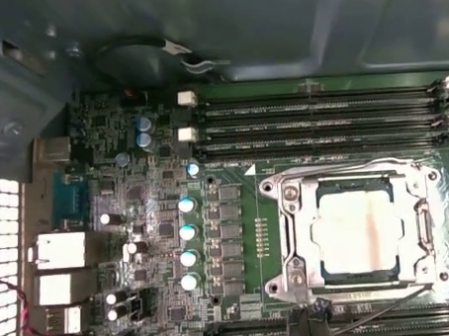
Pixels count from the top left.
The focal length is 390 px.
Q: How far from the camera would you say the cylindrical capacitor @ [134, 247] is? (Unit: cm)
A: The cylindrical capacitor @ [134, 247] is at a depth of 20.8 centimeters.
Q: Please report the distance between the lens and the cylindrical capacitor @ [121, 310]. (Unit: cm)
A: The camera is separated from the cylindrical capacitor @ [121, 310] by 20.5 centimeters.
